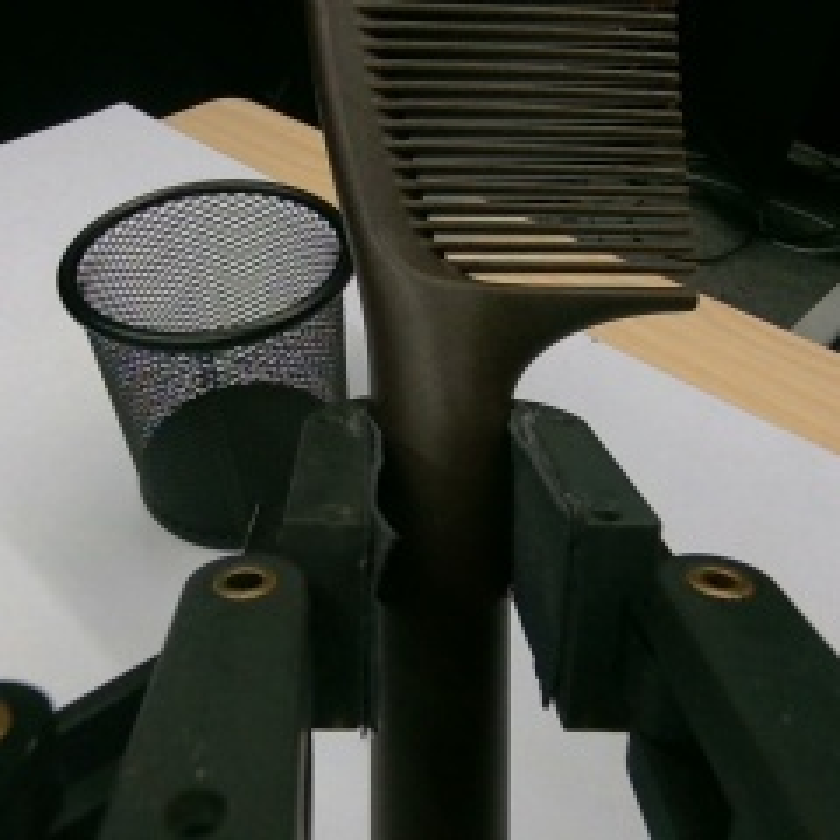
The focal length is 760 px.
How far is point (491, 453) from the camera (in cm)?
9.4
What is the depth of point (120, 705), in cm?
6.7
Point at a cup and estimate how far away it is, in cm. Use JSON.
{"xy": [208, 351], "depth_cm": 20.4}
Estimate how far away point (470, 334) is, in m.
0.092
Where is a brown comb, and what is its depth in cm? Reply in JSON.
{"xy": [442, 299], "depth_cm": 9.2}
